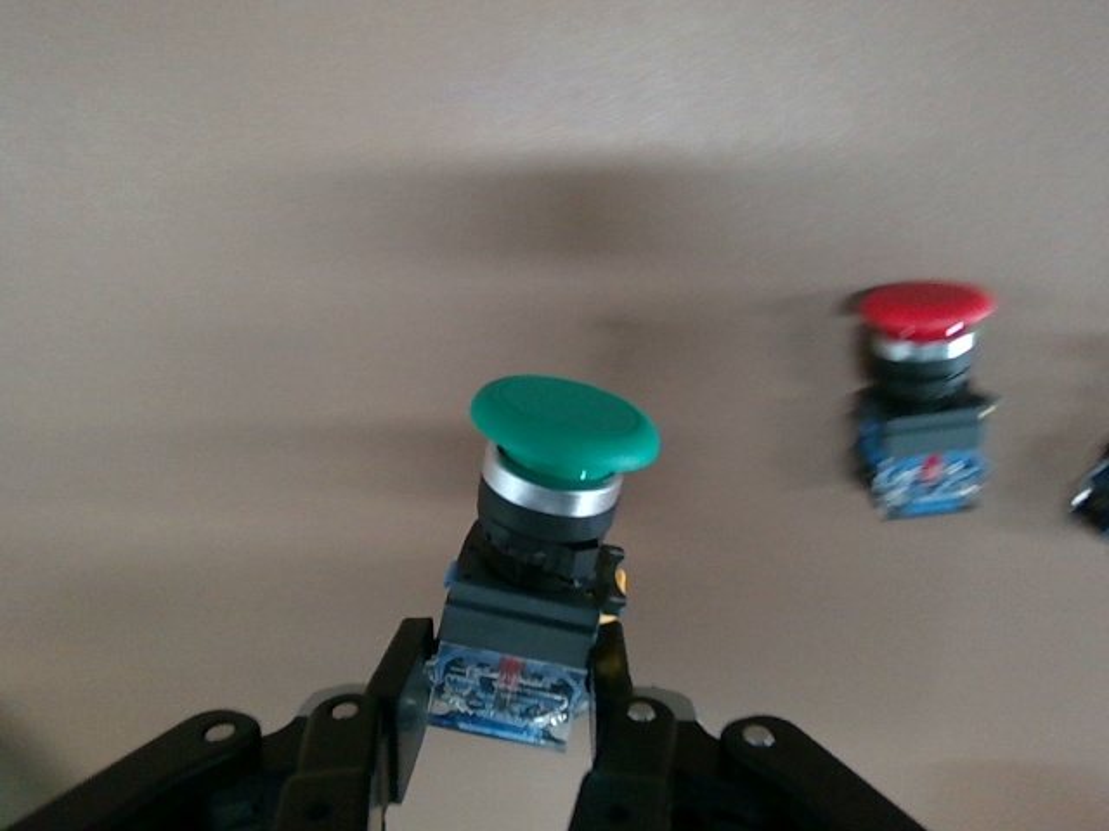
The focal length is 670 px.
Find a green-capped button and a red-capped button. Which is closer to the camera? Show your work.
Green-capped button: at (572, 433), depth ≈ 13.0 cm
Red-capped button: at (926, 310), depth ≈ 21.4 cm
Depths: 13.0 < 21.4
Closer to the camera: green-capped button
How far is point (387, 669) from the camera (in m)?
0.134
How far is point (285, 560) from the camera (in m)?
0.298
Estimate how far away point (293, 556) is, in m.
0.298
